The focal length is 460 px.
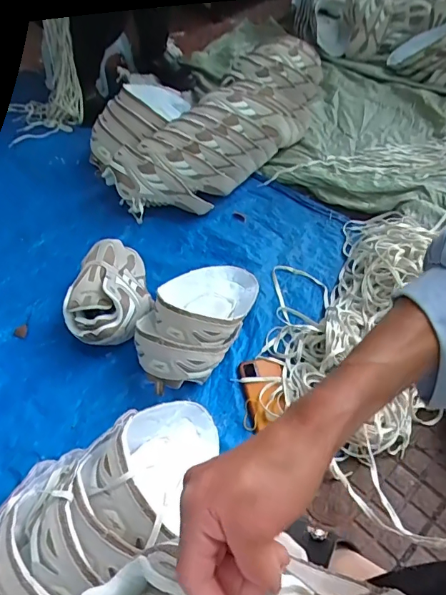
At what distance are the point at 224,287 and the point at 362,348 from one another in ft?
2.205

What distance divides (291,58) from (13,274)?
0.956 meters

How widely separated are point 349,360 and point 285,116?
3.435 feet

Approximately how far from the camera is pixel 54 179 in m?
1.218

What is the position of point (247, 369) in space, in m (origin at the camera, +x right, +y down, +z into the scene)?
(0.045, 0.132, 0.841)

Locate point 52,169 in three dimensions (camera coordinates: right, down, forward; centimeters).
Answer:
(-46.3, -34.6, 124.7)

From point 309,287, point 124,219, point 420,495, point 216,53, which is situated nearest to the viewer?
point 420,495

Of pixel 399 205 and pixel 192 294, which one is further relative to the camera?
pixel 399 205

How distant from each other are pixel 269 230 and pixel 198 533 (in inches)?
36.08

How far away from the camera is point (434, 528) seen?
2.204ft

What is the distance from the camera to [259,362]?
2.777ft

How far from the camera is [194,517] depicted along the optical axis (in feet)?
0.759

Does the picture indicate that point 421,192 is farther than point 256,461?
Yes

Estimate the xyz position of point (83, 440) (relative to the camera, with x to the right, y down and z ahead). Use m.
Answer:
(-0.233, 0.240, 0.771)

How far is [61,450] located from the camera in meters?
0.761

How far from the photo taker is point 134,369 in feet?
2.752

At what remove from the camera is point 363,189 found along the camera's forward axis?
1.113 m

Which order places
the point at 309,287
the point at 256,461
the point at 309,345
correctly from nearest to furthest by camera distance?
the point at 256,461
the point at 309,345
the point at 309,287

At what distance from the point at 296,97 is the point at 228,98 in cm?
24.3

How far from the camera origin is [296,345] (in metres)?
0.863

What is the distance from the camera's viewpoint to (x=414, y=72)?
138.2cm

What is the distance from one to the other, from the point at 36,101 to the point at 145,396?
47.21 inches

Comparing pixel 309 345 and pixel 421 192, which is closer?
pixel 309 345
